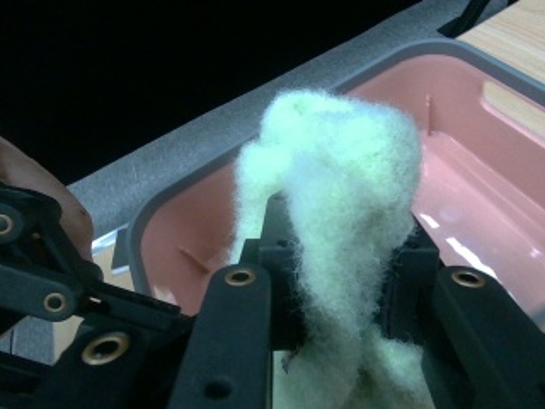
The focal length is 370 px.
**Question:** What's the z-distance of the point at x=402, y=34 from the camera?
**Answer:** I'd estimate 1.106m.

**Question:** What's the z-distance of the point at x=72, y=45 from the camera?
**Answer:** I'd estimate 0.814m.

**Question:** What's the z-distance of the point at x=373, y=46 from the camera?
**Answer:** I'd estimate 1.100m.

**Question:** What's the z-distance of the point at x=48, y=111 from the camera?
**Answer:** I'd estimate 0.884m.

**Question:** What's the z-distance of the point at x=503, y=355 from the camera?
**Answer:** I'd estimate 0.050m.

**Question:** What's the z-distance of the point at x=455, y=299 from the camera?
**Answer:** I'd estimate 0.063m.

